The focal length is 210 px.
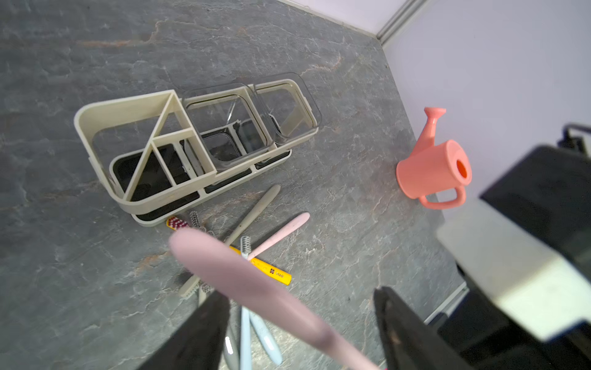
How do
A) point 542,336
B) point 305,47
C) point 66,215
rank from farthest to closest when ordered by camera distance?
point 305,47
point 66,215
point 542,336

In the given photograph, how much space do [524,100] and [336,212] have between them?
50.3 cm

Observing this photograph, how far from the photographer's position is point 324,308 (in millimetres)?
320

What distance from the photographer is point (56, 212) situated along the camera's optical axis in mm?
207

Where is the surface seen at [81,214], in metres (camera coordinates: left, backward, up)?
(0.226, -0.216, -0.031)

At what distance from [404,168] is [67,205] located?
568mm

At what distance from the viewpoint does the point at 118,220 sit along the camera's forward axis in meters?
0.229

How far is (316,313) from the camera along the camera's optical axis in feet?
1.021

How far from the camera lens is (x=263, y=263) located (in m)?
0.284

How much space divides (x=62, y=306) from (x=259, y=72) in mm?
386

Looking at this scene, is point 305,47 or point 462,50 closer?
point 305,47

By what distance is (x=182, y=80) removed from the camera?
0.309 meters

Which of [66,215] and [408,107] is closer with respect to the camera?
[66,215]

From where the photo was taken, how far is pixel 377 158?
490mm

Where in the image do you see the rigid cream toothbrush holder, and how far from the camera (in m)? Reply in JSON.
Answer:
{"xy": [105, 114], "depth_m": 0.164}

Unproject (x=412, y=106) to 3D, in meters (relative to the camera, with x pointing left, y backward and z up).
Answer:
(-0.360, -0.651, 0.222)

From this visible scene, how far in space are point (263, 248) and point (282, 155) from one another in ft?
0.474

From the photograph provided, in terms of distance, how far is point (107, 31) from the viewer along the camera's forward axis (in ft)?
0.908
